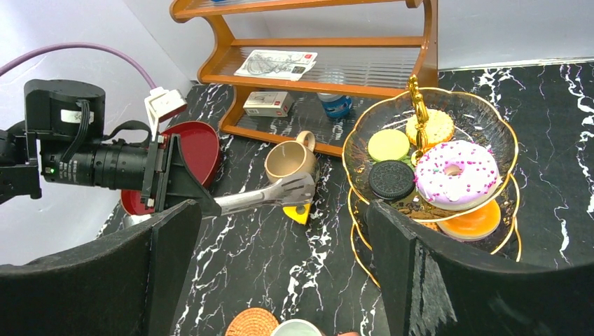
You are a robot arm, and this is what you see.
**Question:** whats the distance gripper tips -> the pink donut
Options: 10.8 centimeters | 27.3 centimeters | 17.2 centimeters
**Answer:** 17.2 centimeters

